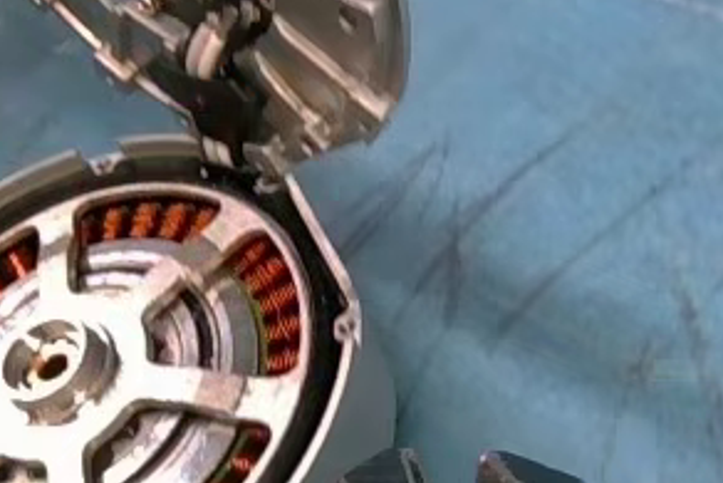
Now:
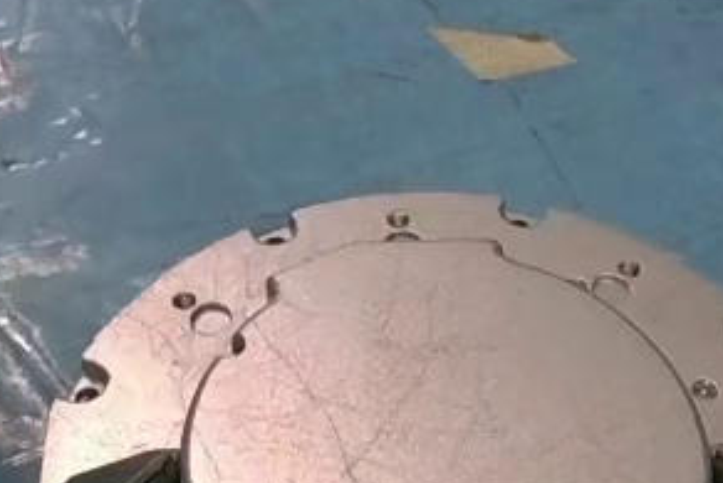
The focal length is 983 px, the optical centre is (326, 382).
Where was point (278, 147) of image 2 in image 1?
out of view
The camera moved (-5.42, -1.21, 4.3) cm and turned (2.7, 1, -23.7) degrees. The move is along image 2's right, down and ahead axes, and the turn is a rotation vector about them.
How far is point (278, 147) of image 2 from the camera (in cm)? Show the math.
Same point in image 1: out of view, so can't triangulate
Estimated depth ~ 18.6 cm
